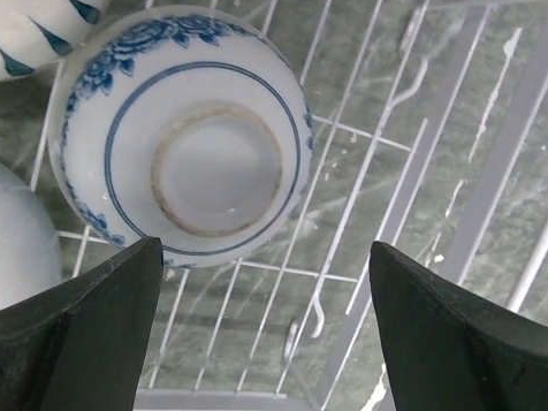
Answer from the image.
Of pixel column 333, row 155 and pixel column 124, row 132, the one farther from the camera is pixel column 333, row 155.
In camera coordinates, pixel column 319, row 288 has a depth of 13 in.
The Euclidean distance from pixel column 319, row 288 to pixel column 333, row 155 measures 4 in.
By my estimate, pixel column 312, row 197 is 12 in from the camera.
